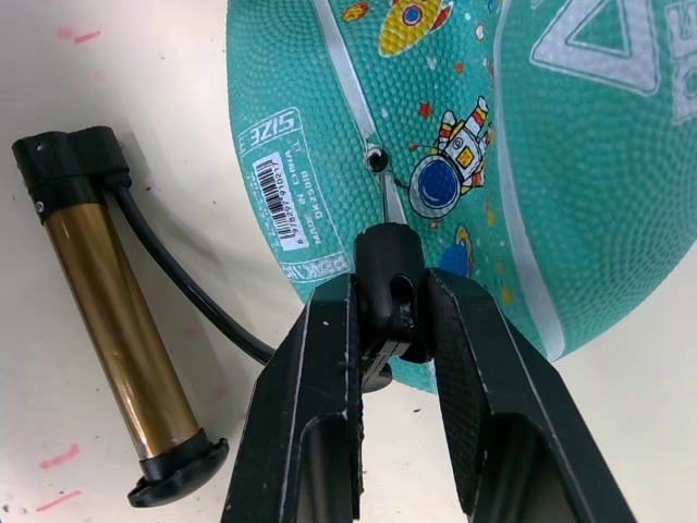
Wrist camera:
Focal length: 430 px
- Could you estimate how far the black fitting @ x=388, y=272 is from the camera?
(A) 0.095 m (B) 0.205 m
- A
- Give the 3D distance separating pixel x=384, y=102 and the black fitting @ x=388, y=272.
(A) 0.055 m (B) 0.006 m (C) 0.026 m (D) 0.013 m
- A
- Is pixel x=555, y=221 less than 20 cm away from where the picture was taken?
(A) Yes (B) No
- A
